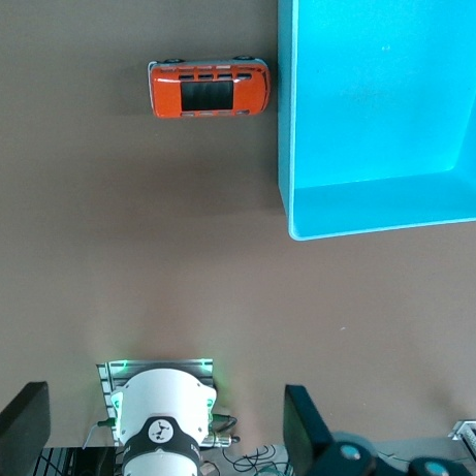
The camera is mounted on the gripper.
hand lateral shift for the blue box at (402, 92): Right: 0.239 m.
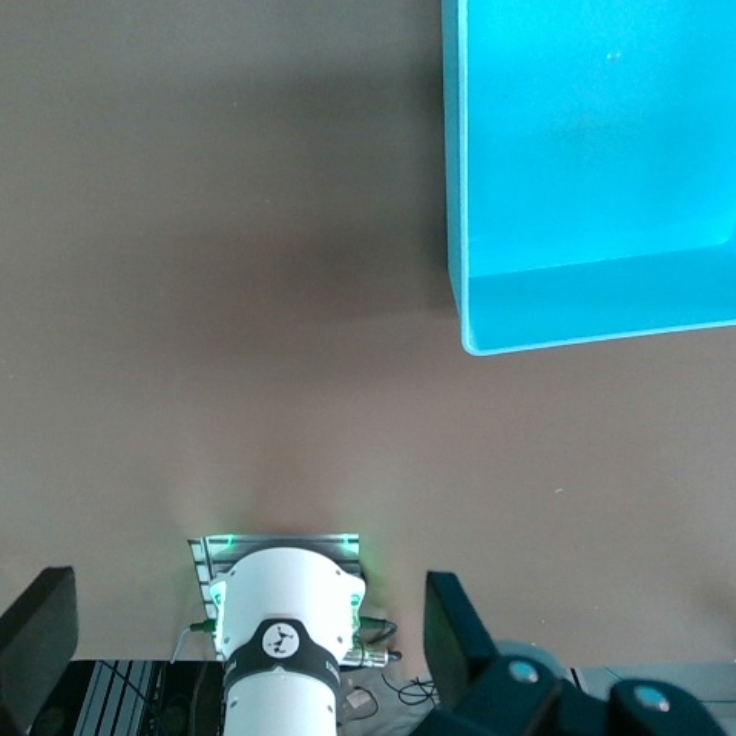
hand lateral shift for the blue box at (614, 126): Right: 0.240 m.
